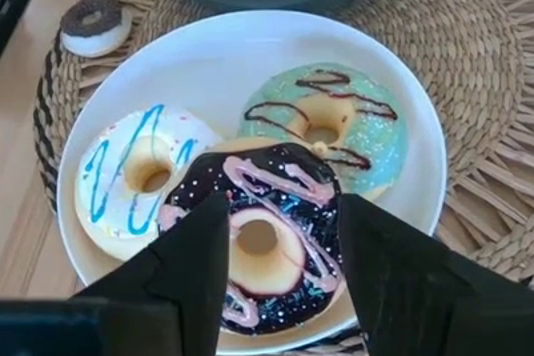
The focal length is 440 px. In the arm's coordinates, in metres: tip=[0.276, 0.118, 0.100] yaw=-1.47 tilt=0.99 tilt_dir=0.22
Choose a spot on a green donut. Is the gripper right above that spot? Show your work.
Green donut: at (325, 130)
Where the gripper would land: (303, 299)
Offset right in the picture ≈ 0.017 m
Offset up in the picture ≈ 0.088 m
Picture right, in the arm's axes = (cos(yaw), sin(yaw)) = (cos(-1.47), sin(-1.47)) = (0.101, -0.995)
Picture up, in the arm's axes = (-sin(yaw), cos(yaw)) = (0.995, 0.101)
Move = offset right × picture right + offset up × picture up = 0.017 × (0.101, -0.995) + 0.088 × (0.995, 0.101) = (0.089, -0.008) m
New position = tip + move = (0.276, 0.118) + (0.089, -0.008) = (0.365, 0.110) m
Length of the move = √(0.089² + (-0.008)²) = 0.089 m
Lined up (within 0.02 m)? 0.089 ≥ 0.02, so no
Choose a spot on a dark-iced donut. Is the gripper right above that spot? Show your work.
Dark-iced donut: at (261, 243)
Where the gripper would land: (303, 299)
Offset right in the picture ≈ -0.014 m
Offset up in the picture ≈ 0.021 m
Picture right, in the arm's axes = (cos(yaw), sin(yaw)) = (cos(-1.47), sin(-1.47)) = (0.101, -0.995)
Picture up, in the arm's axes = (-sin(yaw), cos(yaw)) = (0.995, 0.101)
Move = offset right × picture right + offset up × picture up = -0.014 × (0.101, -0.995) + 0.021 × (0.995, 0.101) = (0.019, 0.016) m
New position = tip + move = (0.276, 0.118) + (0.019, 0.016) = (0.295, 0.134) m
Length of the move = √(0.019² + 0.016²) = 0.025 m
Lined up (within 0.02 m)? 0.025 ≥ 0.02, so no
